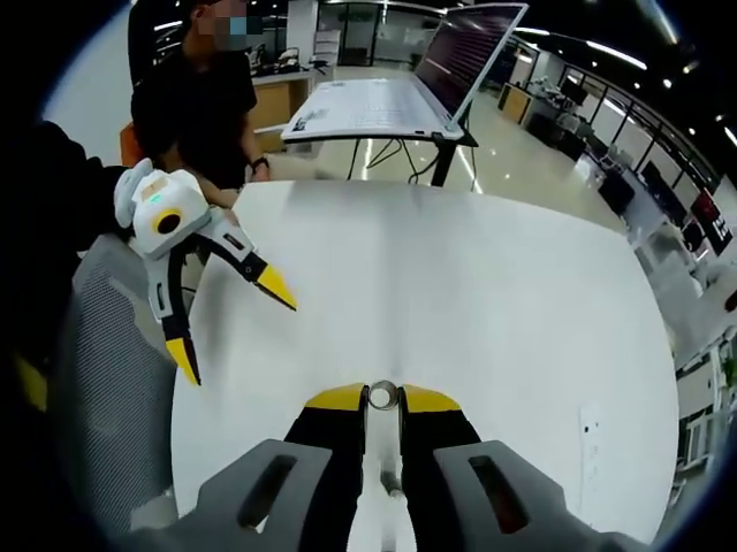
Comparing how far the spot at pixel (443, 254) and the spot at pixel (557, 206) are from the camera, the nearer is the spot at pixel (443, 254).
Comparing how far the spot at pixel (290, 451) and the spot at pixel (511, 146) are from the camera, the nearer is the spot at pixel (290, 451).
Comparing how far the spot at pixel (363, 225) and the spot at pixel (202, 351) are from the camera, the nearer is the spot at pixel (202, 351).
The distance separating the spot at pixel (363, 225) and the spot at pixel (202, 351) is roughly 0.301 meters.
